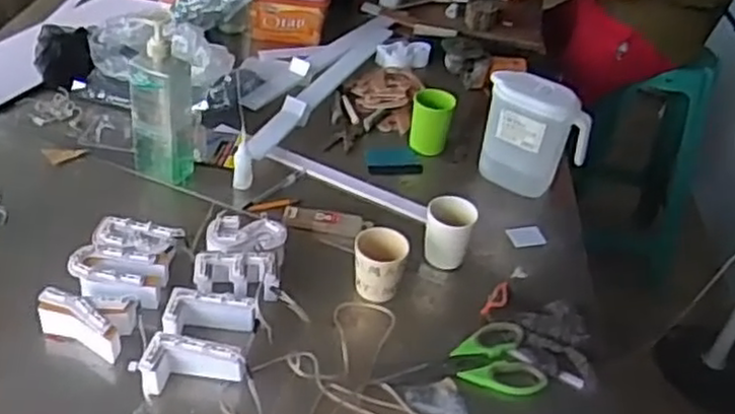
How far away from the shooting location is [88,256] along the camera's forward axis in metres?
1.016

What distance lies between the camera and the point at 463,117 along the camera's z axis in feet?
5.248

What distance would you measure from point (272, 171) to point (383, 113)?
1.006 feet

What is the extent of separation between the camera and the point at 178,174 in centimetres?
121.7

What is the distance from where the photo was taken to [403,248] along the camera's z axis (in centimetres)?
103.6

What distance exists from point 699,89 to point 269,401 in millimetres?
1771

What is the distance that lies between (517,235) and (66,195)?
0.741m

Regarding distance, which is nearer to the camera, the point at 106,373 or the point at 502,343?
the point at 106,373

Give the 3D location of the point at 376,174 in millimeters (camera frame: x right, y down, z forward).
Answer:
(16, -61, 1346)

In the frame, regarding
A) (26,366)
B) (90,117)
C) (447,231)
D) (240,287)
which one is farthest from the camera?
(90,117)

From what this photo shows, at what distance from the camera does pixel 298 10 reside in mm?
1652

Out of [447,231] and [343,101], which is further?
[343,101]

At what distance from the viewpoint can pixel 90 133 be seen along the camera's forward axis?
1309 mm

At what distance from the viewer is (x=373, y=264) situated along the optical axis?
3.343ft

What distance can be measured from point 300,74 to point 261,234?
55.9 cm

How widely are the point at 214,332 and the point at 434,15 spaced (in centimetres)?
120.1

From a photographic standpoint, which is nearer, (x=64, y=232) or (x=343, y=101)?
(x=64, y=232)

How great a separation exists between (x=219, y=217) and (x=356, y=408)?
0.370 meters

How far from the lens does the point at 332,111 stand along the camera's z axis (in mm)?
1447

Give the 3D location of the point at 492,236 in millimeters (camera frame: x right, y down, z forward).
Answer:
(210, 49, 1251)

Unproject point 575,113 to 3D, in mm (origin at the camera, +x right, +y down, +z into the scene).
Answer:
(356, -162, 1260)

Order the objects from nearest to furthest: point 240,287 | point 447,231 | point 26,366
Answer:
point 26,366 < point 240,287 < point 447,231

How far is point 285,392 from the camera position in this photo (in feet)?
2.967
